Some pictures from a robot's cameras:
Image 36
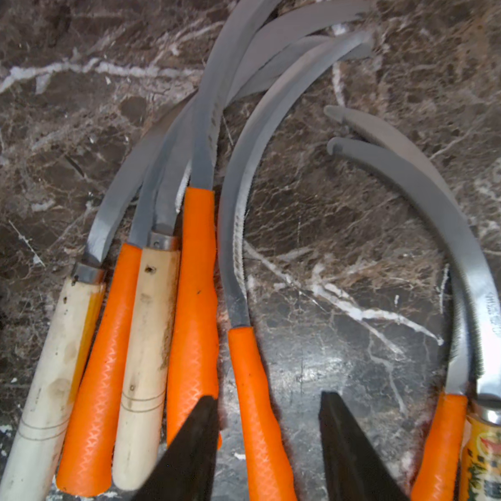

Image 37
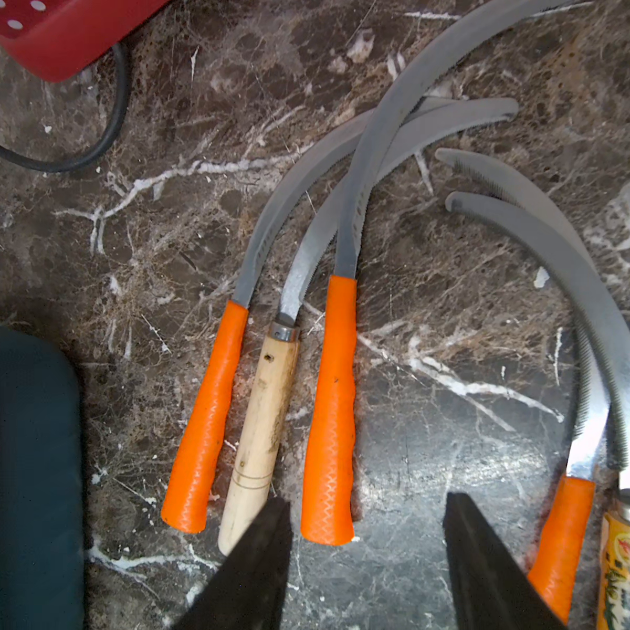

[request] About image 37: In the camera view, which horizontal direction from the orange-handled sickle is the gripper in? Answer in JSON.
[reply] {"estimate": "right"}
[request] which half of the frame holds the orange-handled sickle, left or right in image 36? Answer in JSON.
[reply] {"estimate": "right"}
